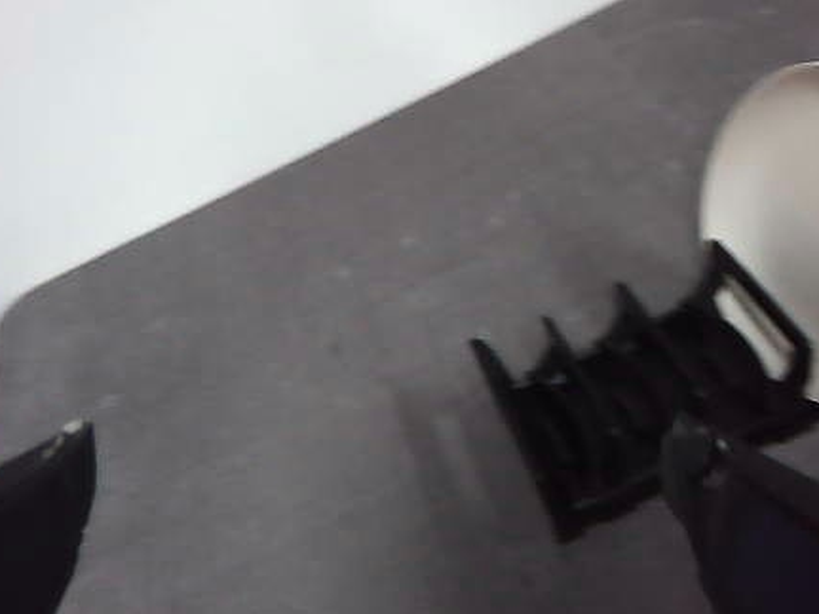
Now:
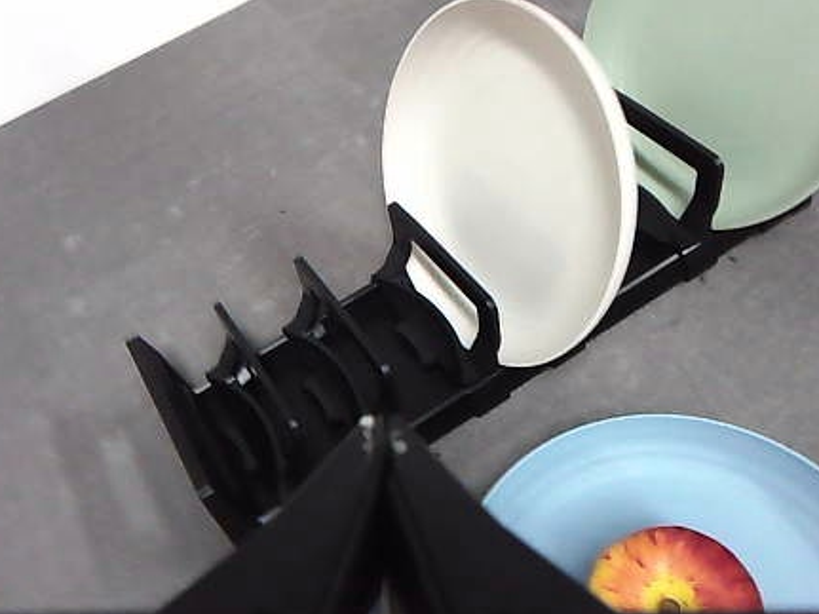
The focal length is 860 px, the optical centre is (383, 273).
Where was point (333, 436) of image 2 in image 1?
[641, 444]
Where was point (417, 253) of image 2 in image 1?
[731, 287]
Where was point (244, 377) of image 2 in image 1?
[560, 380]
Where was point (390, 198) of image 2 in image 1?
[710, 234]
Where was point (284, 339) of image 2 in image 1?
[599, 350]
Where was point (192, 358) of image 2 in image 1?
[513, 357]
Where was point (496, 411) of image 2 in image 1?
[799, 441]
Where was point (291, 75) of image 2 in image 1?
[608, 99]
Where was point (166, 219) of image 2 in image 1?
[489, 229]
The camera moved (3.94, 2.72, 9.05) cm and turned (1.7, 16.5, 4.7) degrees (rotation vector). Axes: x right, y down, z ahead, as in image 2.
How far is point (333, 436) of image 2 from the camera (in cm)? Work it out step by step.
Match in image 1: (641, 444)
Lens distortion: small
Without the rotation = (641, 444) rotated by (-1.7, -16.5, -4.7) degrees = (400, 452)
Shift in x = 400 - 333 = 67 px
Pixels from centre = 400 - 383 = 17 px
Depth = (focal length * move right - pixels from centre * move ahead) / shift = (860 * 3.94 - 17 * 9.05) / 67 = (3388.4 - 153.85) / 67 = 3234.55 / 67 = 48.3 cm
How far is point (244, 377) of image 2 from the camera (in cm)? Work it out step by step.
Match in image 1: (560, 380)
Lens distortion: small
Without the rotation = (560, 380) rotated by (-1.7, -16.5, -4.7) degrees = (319, 399)
Shift in x = 319 - 244 = 75 px
Pixels from centre = 319 - 383 = -64 px
Depth = (focal length * move right - pixels from centre * move ahead) / shift = (860 * 3.94 - (-64) * 9.05) / 75 = (3388.4 - (-579.2)) / 75 = 3967.6 / 75 = 52.9 cm
